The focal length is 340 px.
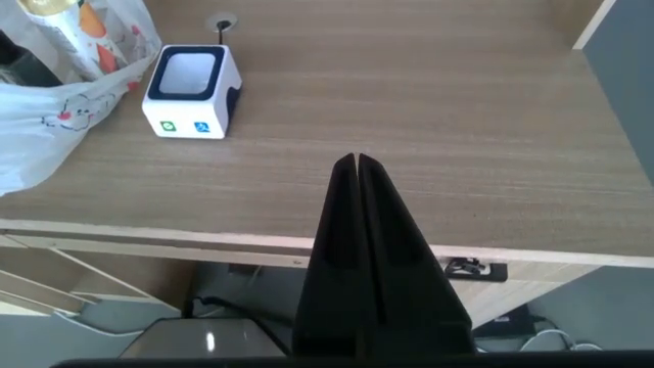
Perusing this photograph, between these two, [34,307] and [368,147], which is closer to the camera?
[368,147]

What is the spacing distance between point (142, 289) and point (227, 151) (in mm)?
648

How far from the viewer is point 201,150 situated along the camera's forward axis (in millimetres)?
431

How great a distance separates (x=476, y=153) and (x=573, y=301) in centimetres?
93.1

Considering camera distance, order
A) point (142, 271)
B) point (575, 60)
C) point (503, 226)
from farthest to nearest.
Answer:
point (142, 271), point (575, 60), point (503, 226)

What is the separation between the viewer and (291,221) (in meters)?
0.373

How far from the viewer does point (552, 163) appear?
1.378ft

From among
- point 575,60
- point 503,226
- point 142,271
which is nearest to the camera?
point 503,226

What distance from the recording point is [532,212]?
15.11 inches

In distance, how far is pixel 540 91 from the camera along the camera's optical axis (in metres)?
0.485

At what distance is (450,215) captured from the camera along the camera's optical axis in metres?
0.378

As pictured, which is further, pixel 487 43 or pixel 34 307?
pixel 34 307

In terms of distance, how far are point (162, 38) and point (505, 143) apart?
1.847ft

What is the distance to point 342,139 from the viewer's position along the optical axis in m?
0.436

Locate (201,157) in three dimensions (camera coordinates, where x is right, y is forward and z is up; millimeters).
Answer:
(-159, 424, 31)

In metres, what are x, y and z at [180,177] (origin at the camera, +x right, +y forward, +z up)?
(-0.179, 0.408, 0.006)

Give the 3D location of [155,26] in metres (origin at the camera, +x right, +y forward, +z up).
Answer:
(-0.303, 0.588, 0.277)

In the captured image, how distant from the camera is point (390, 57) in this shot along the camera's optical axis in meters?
0.528

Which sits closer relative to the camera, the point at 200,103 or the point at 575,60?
the point at 200,103

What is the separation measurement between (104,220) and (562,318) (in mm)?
1207

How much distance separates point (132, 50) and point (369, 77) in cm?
37.1

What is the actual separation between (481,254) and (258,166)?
28.0 cm

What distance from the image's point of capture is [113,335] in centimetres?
94.2
